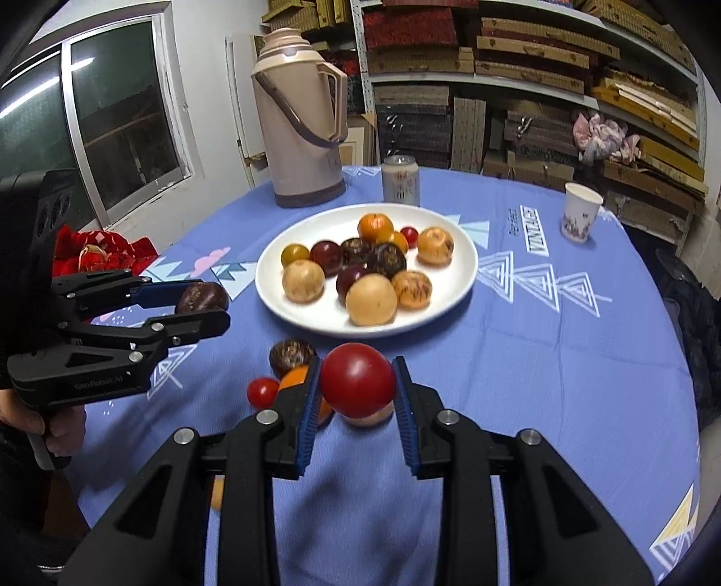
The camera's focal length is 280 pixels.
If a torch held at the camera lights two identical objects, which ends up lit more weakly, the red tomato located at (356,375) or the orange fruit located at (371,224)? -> The orange fruit.
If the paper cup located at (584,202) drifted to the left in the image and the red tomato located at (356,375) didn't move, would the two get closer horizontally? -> Yes.
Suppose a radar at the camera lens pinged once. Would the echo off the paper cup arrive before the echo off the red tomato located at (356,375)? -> No.
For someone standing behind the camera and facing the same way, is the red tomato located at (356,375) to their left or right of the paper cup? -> Left.
